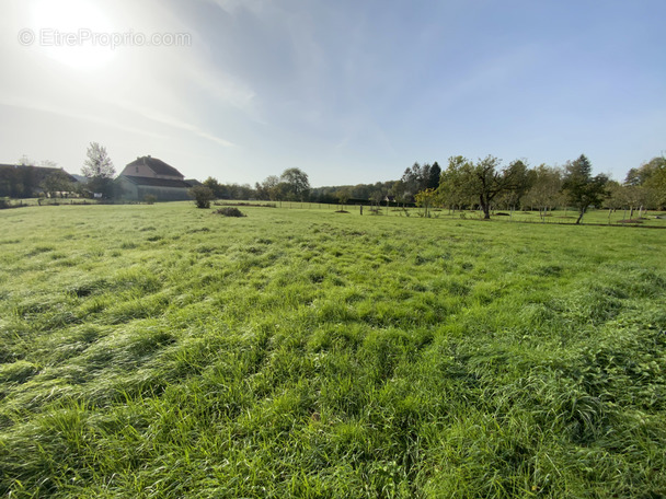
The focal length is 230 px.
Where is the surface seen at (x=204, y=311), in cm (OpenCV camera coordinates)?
(-213, 103, 374)

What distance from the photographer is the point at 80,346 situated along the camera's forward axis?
2850 mm

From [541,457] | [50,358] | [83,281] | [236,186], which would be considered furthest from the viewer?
[236,186]

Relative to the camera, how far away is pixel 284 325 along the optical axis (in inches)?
130

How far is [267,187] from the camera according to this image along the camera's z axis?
70125 mm

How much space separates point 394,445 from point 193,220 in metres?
19.0

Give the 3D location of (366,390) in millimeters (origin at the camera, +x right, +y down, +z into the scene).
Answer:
(331, 1397, 2240)

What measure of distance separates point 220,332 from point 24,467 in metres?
1.74

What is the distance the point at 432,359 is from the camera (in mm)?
2621

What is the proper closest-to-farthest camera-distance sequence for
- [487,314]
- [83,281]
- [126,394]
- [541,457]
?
[541,457]
[126,394]
[487,314]
[83,281]

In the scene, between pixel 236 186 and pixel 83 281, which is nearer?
pixel 83 281

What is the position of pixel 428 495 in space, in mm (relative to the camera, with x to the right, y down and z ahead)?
(627, 1608, 1477)

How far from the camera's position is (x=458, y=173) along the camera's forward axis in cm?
2973

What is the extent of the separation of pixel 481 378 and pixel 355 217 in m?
24.7

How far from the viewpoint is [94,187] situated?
148 ft

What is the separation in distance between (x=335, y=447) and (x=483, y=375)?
67.4 inches

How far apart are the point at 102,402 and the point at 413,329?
3544 mm

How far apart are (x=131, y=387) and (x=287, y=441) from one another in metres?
1.71

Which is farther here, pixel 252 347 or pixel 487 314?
pixel 487 314

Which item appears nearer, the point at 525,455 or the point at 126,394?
the point at 525,455

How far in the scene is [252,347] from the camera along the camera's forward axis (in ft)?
9.27

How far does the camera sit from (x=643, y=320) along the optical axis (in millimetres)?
2922

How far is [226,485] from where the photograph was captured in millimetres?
1477
